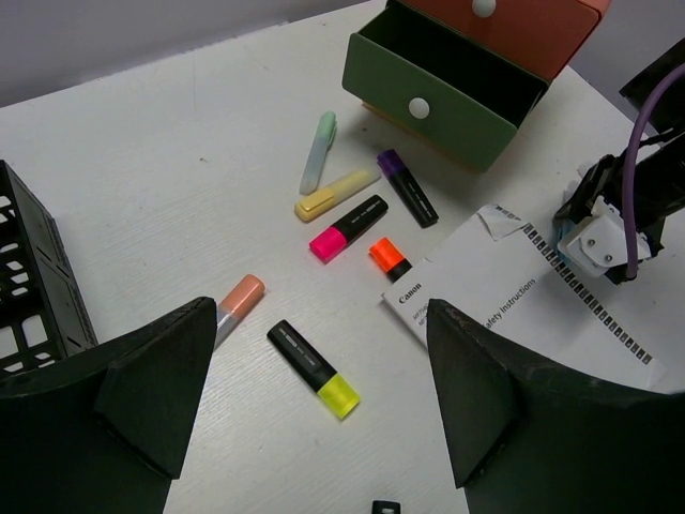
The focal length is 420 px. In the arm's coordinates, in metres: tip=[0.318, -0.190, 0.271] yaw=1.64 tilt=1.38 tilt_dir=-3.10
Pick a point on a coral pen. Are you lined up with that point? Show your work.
Coral pen: at (238, 301)
Spot straight below the gripper: (280, 415)
Gap right in the picture ≈ -0.047 m
Gap up in the picture ≈ 0.099 m
Picture right, in the arm's axes = (cos(yaw), sin(yaw)) = (cos(1.64), sin(1.64)) = (-0.069, 0.998)
Picture up, in the arm's axes = (-sin(yaw), cos(yaw)) = (-0.998, -0.069)
Move = gap right × picture right + gap up × picture up = -0.047 × (-0.069, 0.998) + 0.099 × (-0.998, -0.069) = (-0.096, -0.054) m
Goal = tip + move = (0.318, -0.190) + (-0.096, -0.054) = (0.222, -0.244) m
Distance to move = √((-0.096)² + (-0.054)²) = 0.110 m
Lined up (within 0.02 m)? 0.110 ≥ 0.02, so no
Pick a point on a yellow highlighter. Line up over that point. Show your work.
Yellow highlighter: at (313, 369)
Spot straight below the gripper: (280, 415)
Gap right in the picture ≈ 0.027 m
Gap up in the picture ≈ 0.037 m
Picture right, in the arm's axes = (cos(yaw), sin(yaw)) = (cos(1.64), sin(1.64)) = (-0.069, 0.998)
Picture up, in the arm's axes = (-sin(yaw), cos(yaw)) = (-0.998, -0.069)
Move = gap right × picture right + gap up × picture up = 0.027 × (-0.069, 0.998) + 0.037 × (-0.998, -0.069) = (-0.039, 0.024) m
Goal = tip + move = (0.318, -0.190) + (-0.039, 0.024) = (0.279, -0.166) m
Distance to move = √((-0.039)² + 0.024²) = 0.046 m
Lined up before moving (within 0.02 m)? 0.046 ≥ 0.02, so no
